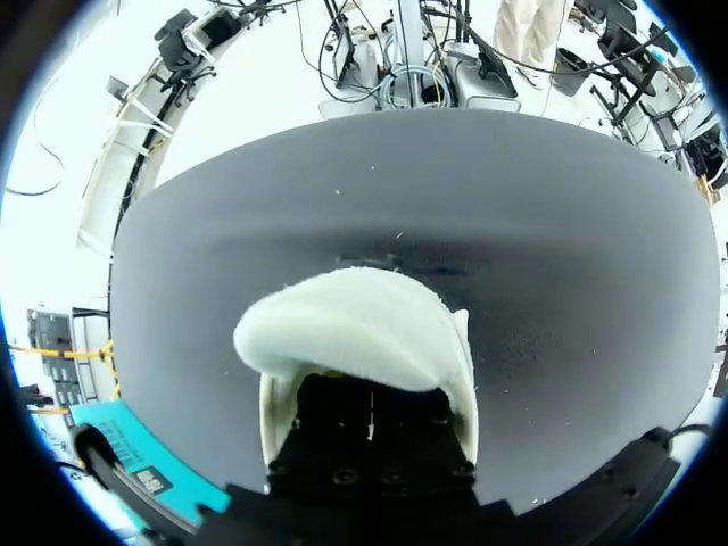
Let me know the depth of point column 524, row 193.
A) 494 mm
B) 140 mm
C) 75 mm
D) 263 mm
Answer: B)
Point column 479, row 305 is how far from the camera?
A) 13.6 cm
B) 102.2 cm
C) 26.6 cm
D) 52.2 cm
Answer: A)
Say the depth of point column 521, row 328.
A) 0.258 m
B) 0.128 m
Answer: B)
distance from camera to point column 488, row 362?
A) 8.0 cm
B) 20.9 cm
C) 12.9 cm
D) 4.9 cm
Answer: C)
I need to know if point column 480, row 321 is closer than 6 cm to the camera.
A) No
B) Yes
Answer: A)
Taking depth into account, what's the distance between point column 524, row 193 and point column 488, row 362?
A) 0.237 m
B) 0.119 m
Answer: B)
